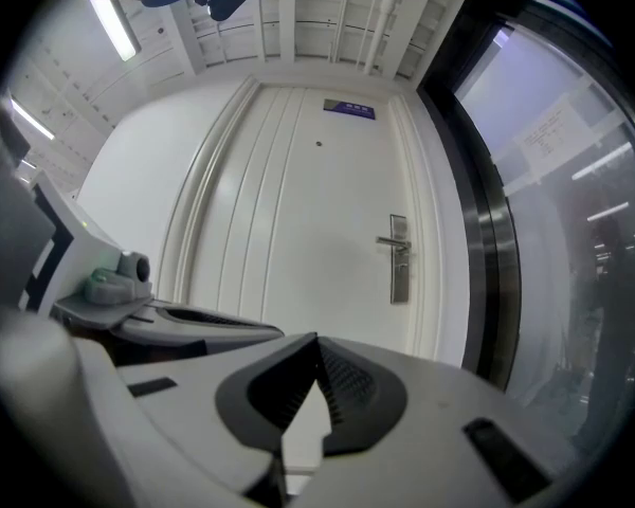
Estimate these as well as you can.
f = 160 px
**Check whether the distance from the camera to the small blue sign seen at <347, 110> exceeds 10 inches. Return a boolean.**
True

**Which is the closer of the two, the spot at <454, 350> or the spot at <274, 341>?**
The spot at <274, 341>.

**Range to the handle seen at <397, 259>? A rough figure will do.**
Roughly 20 inches.

**How far off is the spot at <354, 246> from whoever took this picture? A rough figure will do.**
Roughly 21 inches.

